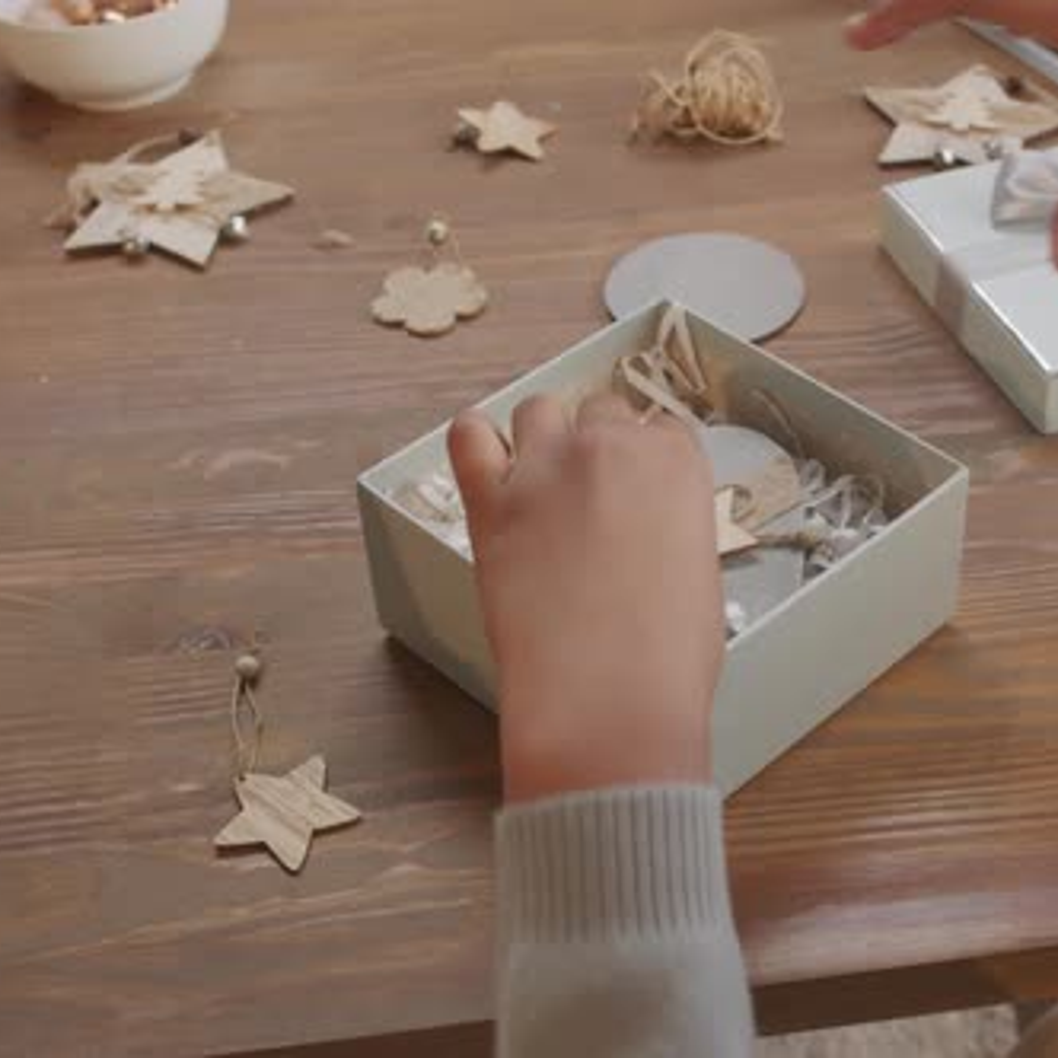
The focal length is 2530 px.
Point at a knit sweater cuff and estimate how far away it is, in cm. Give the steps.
Location: (613, 865)
Edge pixels: (501, 877), (721, 855)
Apparent size = sqrt((721 - 501)**2 + (877 - 855)**2) = 221 px
Real size ~ 6.5 cm
Depth = focal length * real size / apparent size = 2530 * 6.5 / 221 = 74.4 cm
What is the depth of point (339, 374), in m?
0.969
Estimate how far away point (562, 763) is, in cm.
75.7
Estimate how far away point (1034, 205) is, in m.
0.994
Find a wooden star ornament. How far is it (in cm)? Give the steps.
Location: (164, 202)
Edge pixels: (58, 215), (288, 189)
Apparent size = sqrt((288 - 58)**2 + (215 - 189)**2) = 231 px
Real size ~ 9.6 cm
Depth = focal length * real size / apparent size = 2530 * 9.6 / 231 = 105.1 cm
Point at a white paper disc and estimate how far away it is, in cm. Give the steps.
Location: (712, 282)
Edge pixels: (613, 272), (804, 291)
Apparent size = sqrt((804 - 613)**2 + (291 - 272)**2) = 192 px
Real size ~ 7.7 cm
Depth = focal length * real size / apparent size = 2530 * 7.7 / 192 = 101.5 cm
